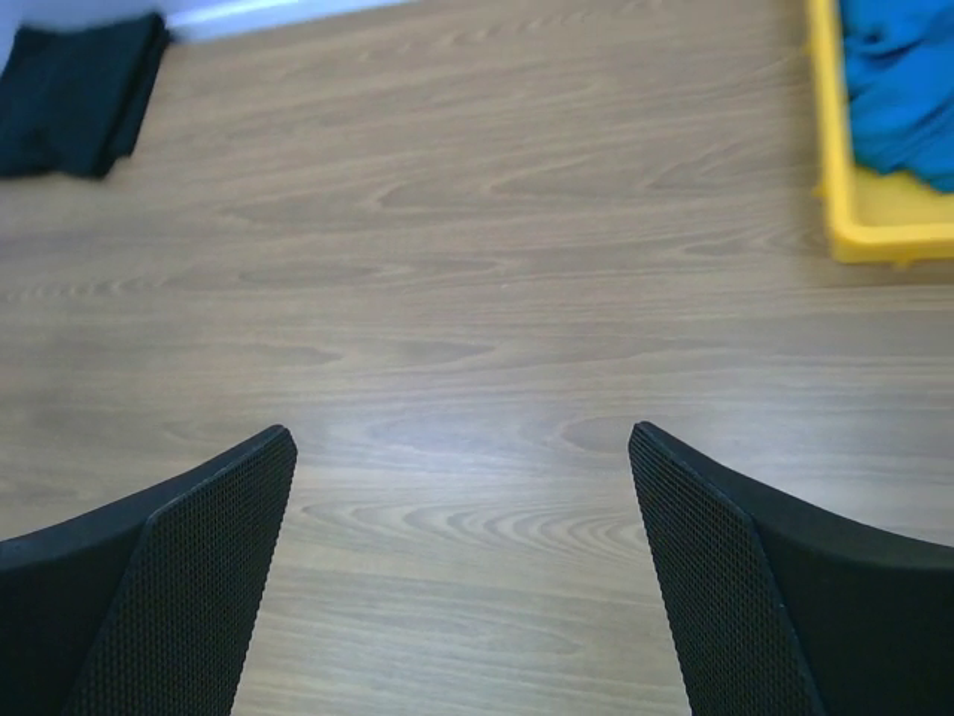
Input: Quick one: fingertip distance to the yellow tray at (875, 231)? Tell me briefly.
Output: From the end effector fingertips to the yellow tray at (875, 231) it is 327 mm.
